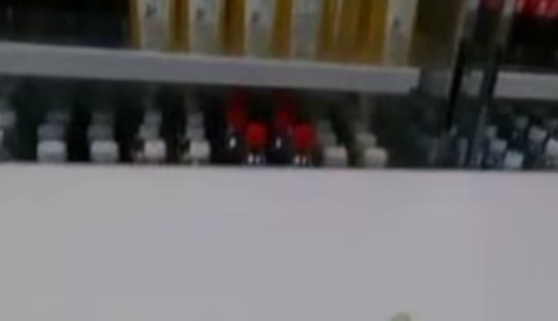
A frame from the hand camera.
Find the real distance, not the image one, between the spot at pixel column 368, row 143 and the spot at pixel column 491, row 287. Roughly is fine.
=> Roughly 0.76 m in a straight line.
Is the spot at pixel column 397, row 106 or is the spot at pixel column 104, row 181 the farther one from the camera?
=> The more distant is the spot at pixel column 397, row 106.
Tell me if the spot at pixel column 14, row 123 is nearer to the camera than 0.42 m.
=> Nope.
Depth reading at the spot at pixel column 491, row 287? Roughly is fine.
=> The spot at pixel column 491, row 287 sits about 0.34 m away.
